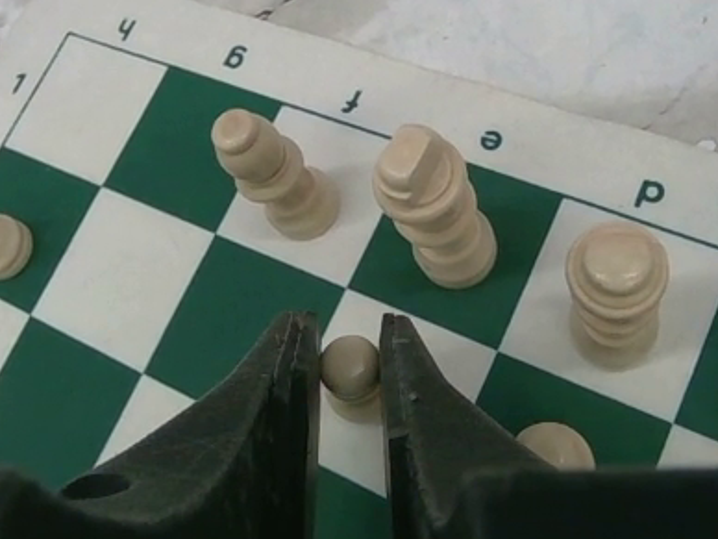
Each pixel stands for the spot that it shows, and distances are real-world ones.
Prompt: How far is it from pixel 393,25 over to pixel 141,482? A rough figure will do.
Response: About 15 cm

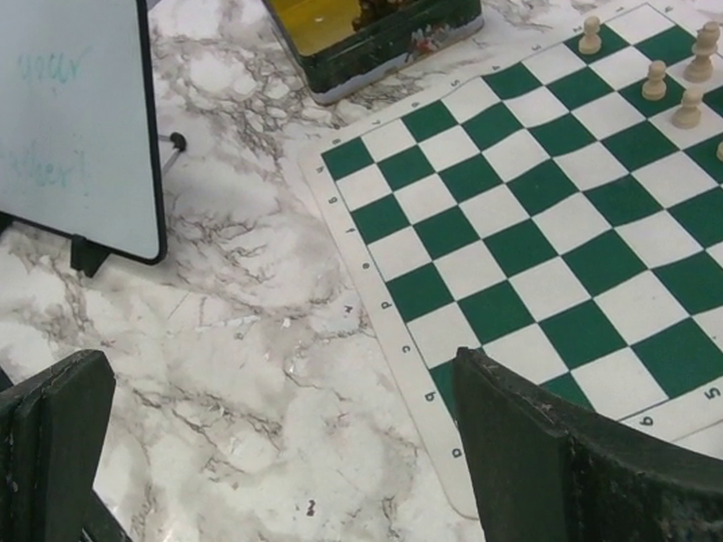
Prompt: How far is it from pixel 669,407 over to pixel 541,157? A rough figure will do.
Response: About 20 cm

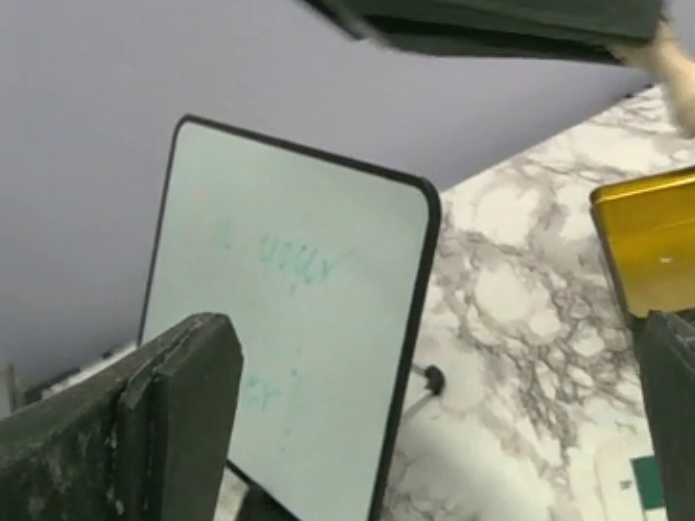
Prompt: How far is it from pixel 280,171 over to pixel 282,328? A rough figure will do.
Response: About 10 cm

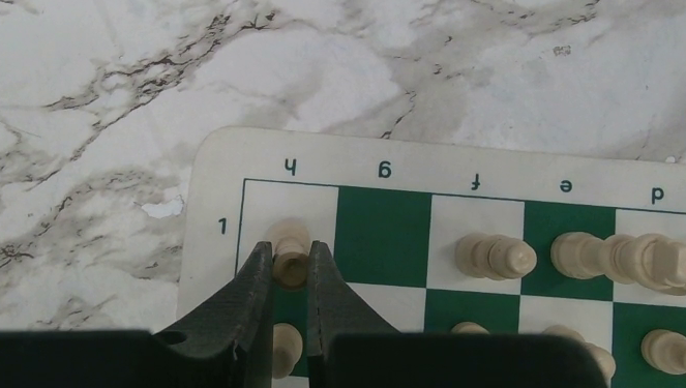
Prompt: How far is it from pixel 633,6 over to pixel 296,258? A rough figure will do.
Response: About 18 cm

